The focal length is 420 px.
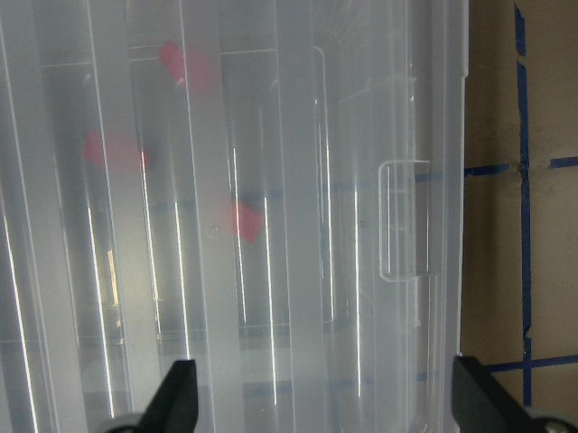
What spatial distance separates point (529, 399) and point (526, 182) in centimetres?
26.8

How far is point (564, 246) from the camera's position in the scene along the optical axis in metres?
0.482

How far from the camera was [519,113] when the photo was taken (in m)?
0.459

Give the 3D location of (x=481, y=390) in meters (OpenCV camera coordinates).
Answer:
(0.055, 0.052, 0.122)

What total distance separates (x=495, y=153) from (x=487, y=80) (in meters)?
0.080

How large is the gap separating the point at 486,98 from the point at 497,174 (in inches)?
3.34

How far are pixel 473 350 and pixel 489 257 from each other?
0.115 m

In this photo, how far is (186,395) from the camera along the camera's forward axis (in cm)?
13.2

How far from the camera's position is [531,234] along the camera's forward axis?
0.480 meters

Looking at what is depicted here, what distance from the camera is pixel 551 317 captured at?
0.495 metres

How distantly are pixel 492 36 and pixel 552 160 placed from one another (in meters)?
0.153

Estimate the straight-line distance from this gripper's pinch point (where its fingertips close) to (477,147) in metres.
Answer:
0.385

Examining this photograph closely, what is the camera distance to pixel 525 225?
1.568ft

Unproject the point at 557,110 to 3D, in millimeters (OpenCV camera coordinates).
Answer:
(291, -114, 459)

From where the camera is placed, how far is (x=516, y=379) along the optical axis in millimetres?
506

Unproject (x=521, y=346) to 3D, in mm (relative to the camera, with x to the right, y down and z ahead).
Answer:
(273, 160, 500)

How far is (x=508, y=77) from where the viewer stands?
453 mm

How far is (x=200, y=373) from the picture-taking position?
39.3 centimetres

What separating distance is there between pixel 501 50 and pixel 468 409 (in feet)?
1.412
